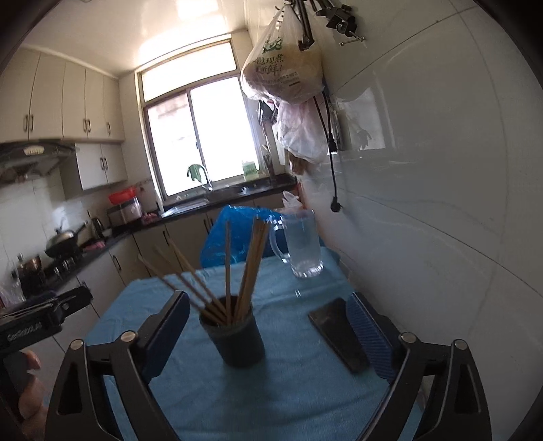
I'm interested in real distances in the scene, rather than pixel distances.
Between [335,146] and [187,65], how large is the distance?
2.212 m

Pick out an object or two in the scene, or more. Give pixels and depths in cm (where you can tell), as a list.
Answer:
- blue bag (235, 234): 88.1 cm
- dark cup (238, 342): 26.2 cm
- dark flat slab (339, 332): 30.3 cm
- blue cloth (305, 390): 22.3 cm
- glass mug (304, 244)

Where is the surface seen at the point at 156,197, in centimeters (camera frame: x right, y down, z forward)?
(-112.4, -37.8, 187.1)

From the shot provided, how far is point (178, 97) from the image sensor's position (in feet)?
5.723

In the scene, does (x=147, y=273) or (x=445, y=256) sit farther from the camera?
(x=147, y=273)

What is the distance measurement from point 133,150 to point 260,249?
90.08 inches

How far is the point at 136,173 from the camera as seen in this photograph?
187.6cm

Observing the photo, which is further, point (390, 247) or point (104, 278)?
point (104, 278)

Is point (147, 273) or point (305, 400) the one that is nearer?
point (305, 400)

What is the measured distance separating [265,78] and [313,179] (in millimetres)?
599

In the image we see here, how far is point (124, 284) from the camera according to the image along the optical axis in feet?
4.240

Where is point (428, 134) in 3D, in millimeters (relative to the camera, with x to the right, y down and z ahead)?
(234, -146, 209)

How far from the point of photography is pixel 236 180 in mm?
2066

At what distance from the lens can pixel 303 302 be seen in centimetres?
41.2

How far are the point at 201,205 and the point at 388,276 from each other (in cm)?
143.0

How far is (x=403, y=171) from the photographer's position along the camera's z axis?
304 millimetres

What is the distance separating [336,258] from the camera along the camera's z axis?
65.2 cm

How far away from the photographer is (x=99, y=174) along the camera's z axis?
1403 mm
